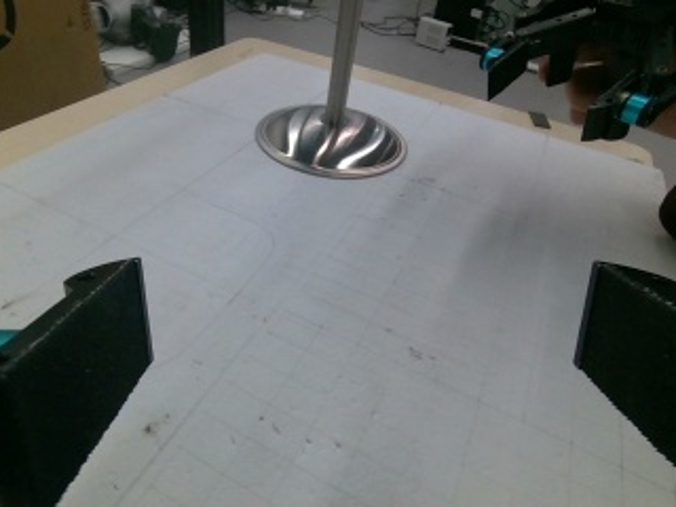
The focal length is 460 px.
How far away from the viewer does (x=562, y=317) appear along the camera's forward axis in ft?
1.008

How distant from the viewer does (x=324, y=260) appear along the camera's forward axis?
1.034 ft

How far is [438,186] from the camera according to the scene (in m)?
0.413

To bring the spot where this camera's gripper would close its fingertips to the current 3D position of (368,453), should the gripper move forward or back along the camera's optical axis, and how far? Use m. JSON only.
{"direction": "forward", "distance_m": 0.102}

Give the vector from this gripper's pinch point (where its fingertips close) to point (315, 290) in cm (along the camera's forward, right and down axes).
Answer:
(18.0, -2.0, 1.7)

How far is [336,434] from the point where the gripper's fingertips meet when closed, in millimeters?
134

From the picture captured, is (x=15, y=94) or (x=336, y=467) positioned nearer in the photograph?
(x=336, y=467)

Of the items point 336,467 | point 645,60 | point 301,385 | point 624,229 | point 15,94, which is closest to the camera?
point 336,467

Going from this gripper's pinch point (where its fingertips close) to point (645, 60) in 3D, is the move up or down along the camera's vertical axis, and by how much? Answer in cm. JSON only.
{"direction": "up", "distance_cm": 12.6}

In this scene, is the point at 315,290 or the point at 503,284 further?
the point at 503,284

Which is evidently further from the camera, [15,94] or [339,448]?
[15,94]

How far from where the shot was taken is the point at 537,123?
57.9 cm

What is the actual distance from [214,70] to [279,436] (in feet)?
1.693

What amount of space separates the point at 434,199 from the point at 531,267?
0.320ft

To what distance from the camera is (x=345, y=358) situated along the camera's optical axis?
0.838 feet

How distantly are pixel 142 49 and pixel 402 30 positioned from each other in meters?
1.710

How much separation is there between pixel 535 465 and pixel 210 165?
31.6 centimetres

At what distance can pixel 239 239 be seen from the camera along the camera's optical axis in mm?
319

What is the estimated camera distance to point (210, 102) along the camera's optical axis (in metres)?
0.478

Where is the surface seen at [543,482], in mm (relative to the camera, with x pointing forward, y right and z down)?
(218, 96, 107)

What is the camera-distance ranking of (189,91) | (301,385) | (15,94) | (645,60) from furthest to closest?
1. (15,94)
2. (189,91)
3. (645,60)
4. (301,385)

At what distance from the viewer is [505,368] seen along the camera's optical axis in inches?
10.53

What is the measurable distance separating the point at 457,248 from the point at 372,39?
282.2 centimetres

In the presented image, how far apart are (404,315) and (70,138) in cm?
32.5

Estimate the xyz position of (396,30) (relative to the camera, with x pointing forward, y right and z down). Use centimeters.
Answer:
(303.5, 38.1, -147.7)

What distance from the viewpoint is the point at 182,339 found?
247mm

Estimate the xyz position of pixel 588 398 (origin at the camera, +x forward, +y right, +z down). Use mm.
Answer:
(260, 139, 81)
